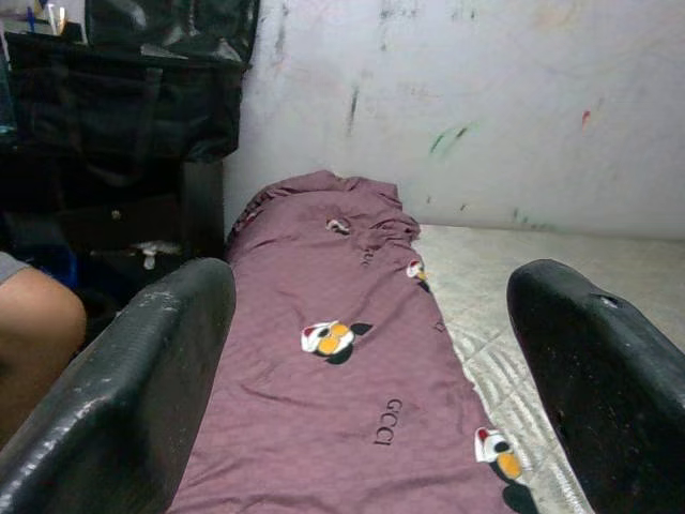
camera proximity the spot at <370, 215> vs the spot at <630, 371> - The spot at <630, 371>
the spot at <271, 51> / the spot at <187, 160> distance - 47 centimetres
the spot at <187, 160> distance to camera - 95 centimetres
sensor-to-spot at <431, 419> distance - 61 centimetres
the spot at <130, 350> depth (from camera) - 6 centimetres
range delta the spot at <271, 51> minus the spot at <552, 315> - 114 centimetres
